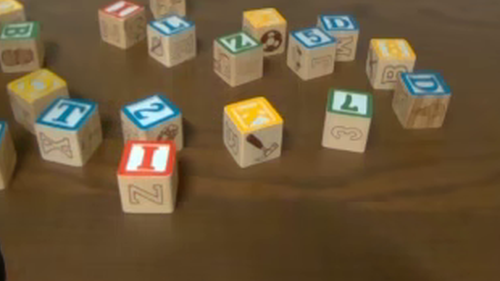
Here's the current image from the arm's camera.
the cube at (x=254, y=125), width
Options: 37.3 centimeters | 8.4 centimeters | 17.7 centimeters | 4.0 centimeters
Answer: 4.0 centimeters
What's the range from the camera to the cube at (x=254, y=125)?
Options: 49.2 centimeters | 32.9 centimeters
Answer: 32.9 centimeters
